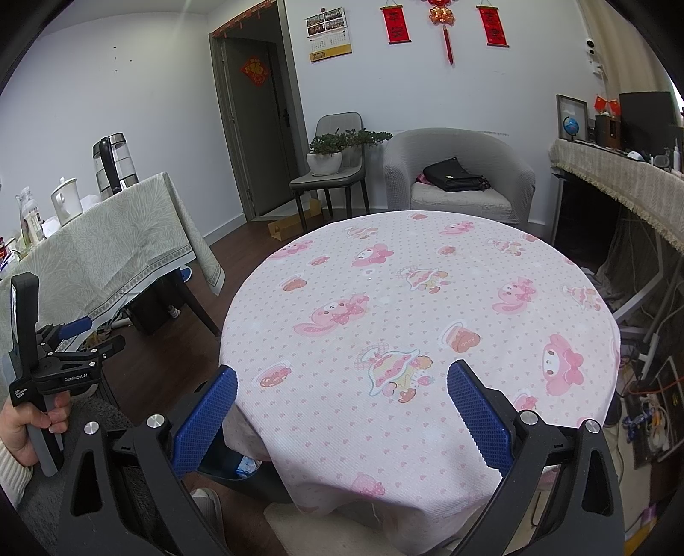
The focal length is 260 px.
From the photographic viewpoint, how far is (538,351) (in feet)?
0.59

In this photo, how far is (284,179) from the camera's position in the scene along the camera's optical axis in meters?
2.73

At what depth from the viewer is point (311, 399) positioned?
0.19m

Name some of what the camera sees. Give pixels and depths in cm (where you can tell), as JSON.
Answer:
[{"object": "table", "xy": [427, 308], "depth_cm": 25.8}, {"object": "wall calendar", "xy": [329, 34]}]

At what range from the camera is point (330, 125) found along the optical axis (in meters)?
1.54

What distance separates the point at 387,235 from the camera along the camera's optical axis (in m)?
0.42

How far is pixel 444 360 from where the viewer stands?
0.20 meters

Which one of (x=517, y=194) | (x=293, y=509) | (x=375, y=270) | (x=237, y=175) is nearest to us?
(x=375, y=270)

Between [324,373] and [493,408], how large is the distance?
0.518ft

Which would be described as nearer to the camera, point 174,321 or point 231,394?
point 231,394

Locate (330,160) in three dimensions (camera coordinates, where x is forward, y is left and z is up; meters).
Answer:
(1.416, 0.063, 0.751)

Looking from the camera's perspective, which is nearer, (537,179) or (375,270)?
(375,270)

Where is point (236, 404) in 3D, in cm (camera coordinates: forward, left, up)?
(19.2, 8.7, -9.8)

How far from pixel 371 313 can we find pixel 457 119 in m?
1.60

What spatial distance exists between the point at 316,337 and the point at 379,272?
128 mm

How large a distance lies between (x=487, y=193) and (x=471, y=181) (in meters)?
0.10

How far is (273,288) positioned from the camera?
33.2 centimetres

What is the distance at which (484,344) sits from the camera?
0.20 m
